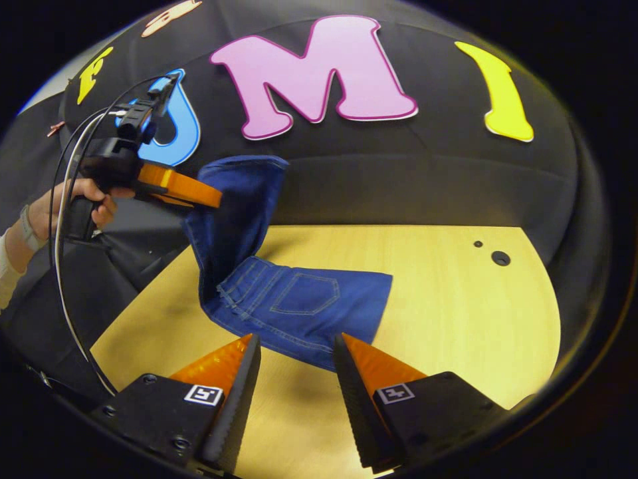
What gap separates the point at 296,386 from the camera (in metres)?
0.258

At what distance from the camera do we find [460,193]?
1.370 feet

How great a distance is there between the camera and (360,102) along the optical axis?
0.323 meters

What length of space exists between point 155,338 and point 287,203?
55.5cm

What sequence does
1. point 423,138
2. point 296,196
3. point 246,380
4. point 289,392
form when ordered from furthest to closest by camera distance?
1. point 296,196
2. point 423,138
3. point 289,392
4. point 246,380

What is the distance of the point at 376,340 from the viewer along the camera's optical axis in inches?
12.33

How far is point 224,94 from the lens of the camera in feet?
1.103

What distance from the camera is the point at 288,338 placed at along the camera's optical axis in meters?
0.334

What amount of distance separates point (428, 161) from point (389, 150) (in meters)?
0.091

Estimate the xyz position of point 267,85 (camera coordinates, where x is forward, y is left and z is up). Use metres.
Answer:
(0.321, 0.090, 0.364)

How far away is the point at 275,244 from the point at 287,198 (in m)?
0.154

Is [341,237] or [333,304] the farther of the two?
[341,237]

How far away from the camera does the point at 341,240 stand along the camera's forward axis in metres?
0.563

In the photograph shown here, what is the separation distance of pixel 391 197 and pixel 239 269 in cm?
41.5

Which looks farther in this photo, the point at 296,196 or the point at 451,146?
the point at 296,196

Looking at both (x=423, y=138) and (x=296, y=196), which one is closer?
(x=423, y=138)

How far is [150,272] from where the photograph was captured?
2.389ft

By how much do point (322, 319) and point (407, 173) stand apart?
0.384m

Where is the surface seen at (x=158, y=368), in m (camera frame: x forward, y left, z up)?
(0.289, 0.348, -0.333)

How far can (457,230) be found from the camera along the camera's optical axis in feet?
1.646

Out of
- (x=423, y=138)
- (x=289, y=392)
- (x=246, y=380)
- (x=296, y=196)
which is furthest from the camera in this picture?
(x=296, y=196)

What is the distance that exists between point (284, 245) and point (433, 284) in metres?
0.405

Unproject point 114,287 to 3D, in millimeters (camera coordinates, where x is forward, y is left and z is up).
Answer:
(594, 901, -240)
